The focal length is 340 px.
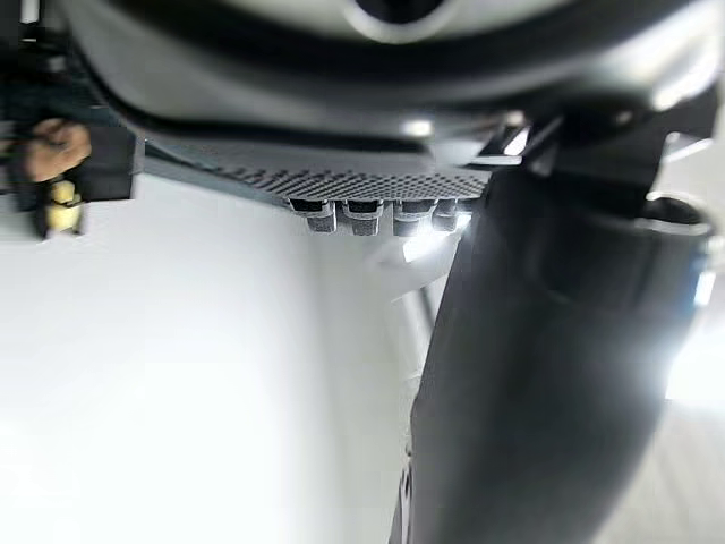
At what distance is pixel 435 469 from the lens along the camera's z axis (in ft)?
0.22

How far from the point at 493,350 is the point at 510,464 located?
1.9 centimetres

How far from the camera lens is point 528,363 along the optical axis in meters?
0.05

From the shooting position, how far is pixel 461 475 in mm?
61

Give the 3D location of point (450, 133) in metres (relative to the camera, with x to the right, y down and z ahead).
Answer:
(0.009, -0.020, 0.043)

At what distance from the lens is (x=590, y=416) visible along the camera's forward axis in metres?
0.05

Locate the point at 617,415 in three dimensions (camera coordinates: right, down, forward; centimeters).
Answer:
(3.7, 1.9, 5.1)

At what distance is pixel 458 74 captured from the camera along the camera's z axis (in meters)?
0.04

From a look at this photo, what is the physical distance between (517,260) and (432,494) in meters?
0.05

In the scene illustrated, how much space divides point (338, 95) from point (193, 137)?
0.02 meters

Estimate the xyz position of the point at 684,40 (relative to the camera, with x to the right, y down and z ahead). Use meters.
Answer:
(0.032, -0.025, 0.034)

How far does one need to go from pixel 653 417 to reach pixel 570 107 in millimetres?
46

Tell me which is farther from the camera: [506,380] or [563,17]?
[506,380]

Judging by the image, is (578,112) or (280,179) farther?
(280,179)

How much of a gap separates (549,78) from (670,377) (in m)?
0.04

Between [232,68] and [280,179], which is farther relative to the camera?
[280,179]

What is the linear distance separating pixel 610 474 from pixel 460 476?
0.02 metres

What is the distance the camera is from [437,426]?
0.07m

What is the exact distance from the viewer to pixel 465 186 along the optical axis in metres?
0.06

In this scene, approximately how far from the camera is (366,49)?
0.122ft

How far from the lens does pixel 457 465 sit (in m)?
0.06
